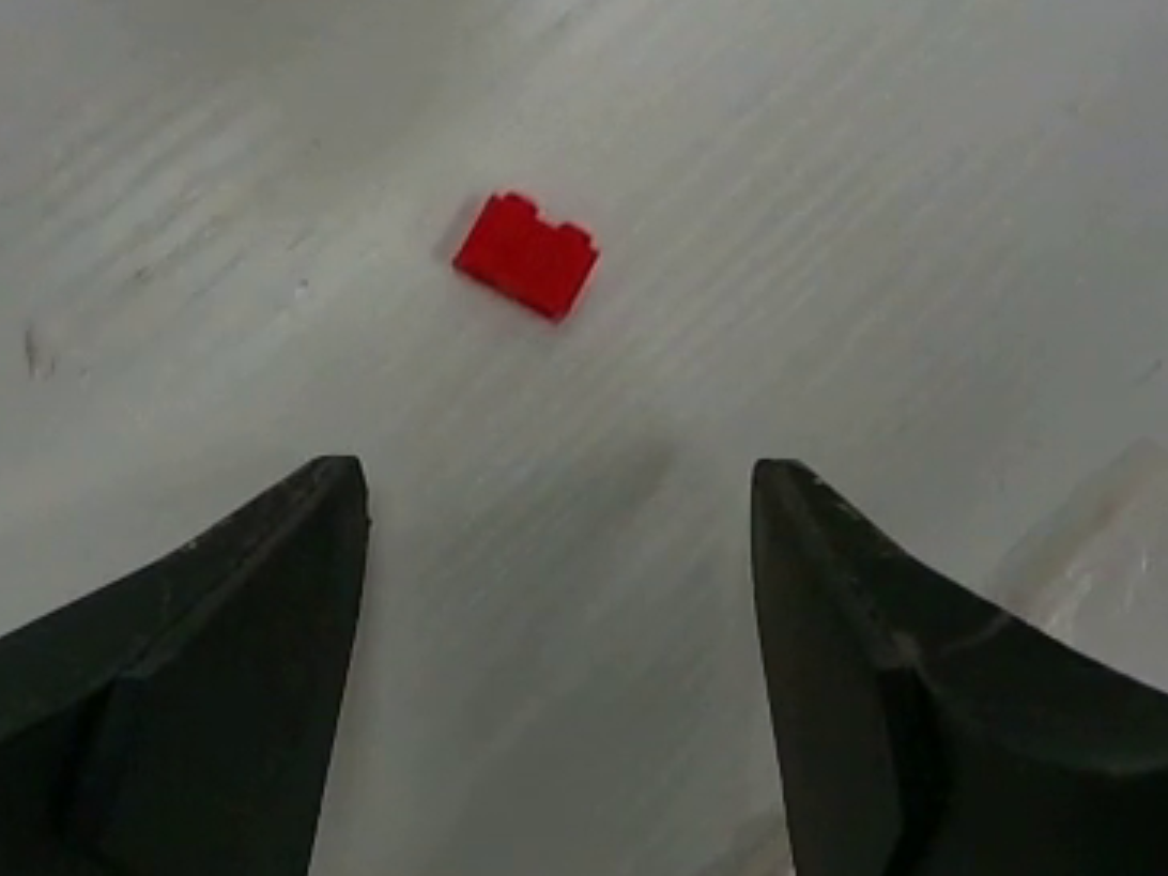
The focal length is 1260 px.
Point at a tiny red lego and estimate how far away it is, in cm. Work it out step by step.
Position in the image: (527, 258)
Endpoints: (475, 225), (585, 284)
Span in the image = √((585 - 475)² + (284 - 225)²) = 125 px
True span ≈ 1.6 cm
Depth = focal length × true span / span in the image = 1260 × 1.6 / 125 = 16.1 cm
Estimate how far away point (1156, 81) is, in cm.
18.3
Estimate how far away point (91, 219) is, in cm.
15.9
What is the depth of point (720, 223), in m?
0.171
